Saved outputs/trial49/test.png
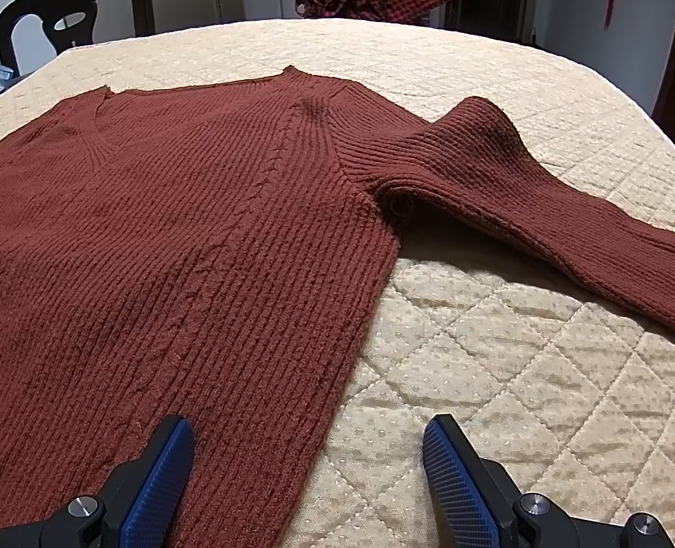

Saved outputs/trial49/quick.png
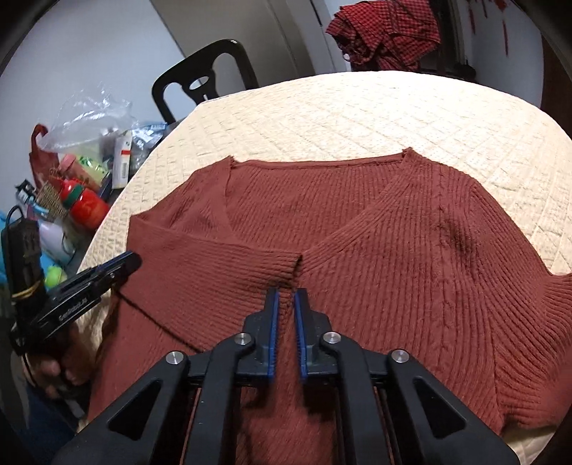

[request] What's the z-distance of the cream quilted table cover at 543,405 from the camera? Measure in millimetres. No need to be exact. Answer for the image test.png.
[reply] Approximately 129 millimeters.
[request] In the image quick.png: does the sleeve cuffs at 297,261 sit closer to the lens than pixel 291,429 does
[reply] Nope.
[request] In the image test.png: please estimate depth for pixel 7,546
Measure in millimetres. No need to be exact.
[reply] That's 50 millimeters.
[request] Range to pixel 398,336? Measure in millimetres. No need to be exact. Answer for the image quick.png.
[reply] Pixel 398,336 sits about 97 millimeters away.
